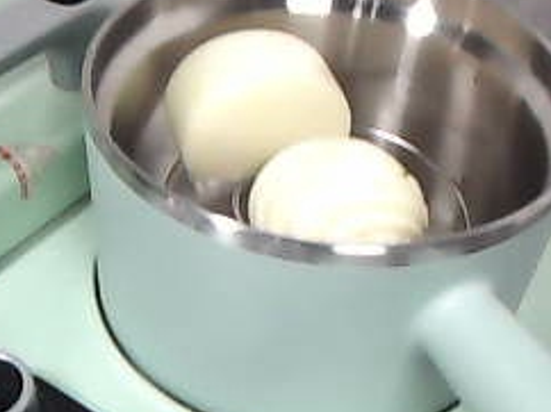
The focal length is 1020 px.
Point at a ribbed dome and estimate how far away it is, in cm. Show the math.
Pixel: (340, 192)
Edge pixels: (249, 192), (420, 192)
Size in the image = 420 - 249 = 171 px
Actual size ≈ 5.4 cm
Depth = focal length · actual size / size in the image = 1020 · 5.4 / 171 = 32.2 cm
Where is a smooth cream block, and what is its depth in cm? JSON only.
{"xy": [251, 101], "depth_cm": 34.5}
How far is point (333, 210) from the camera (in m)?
0.309
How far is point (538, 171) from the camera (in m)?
0.324
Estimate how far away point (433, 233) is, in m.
0.347
